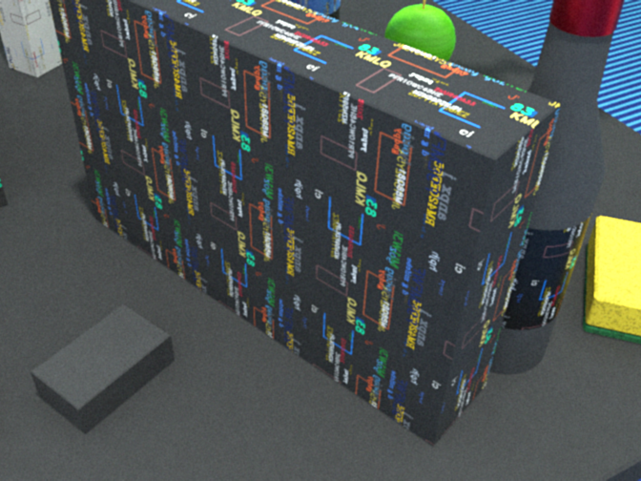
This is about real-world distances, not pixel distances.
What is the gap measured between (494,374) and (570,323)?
0.073 metres

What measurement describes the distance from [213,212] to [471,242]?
181mm

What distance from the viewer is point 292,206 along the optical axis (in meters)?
0.401

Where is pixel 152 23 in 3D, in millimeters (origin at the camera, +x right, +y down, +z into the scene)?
(-89, -115, 402)

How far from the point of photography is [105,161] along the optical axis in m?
0.513

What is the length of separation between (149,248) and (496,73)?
0.407 metres

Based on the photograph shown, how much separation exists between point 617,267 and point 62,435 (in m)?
0.356

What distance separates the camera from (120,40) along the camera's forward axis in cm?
42.9

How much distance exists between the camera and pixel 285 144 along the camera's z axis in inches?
14.94

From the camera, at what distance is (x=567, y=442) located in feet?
1.419

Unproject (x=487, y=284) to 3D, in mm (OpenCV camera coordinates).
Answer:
(81, 21, 369)

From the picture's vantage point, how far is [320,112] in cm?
35.1

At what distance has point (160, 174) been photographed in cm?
47.3

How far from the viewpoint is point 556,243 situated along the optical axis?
400mm

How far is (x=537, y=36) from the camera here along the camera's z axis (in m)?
2.216

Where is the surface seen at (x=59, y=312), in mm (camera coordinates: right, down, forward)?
(-171, 47, 496)

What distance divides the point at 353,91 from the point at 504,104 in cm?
6.5
